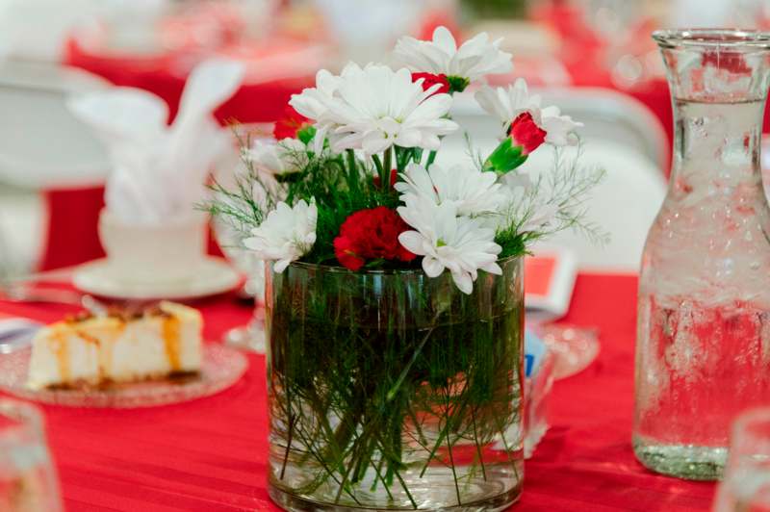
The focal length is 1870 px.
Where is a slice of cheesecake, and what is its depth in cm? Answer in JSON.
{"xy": [117, 348], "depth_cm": 125.1}
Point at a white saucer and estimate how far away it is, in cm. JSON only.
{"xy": [166, 290], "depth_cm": 147.8}
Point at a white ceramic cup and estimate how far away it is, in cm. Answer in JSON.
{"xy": [153, 248], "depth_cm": 149.4}
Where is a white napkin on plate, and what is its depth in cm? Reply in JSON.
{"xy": [159, 146], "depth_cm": 151.1}
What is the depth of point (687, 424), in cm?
110.7
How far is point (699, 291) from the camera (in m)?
1.099
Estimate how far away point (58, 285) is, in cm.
152.4
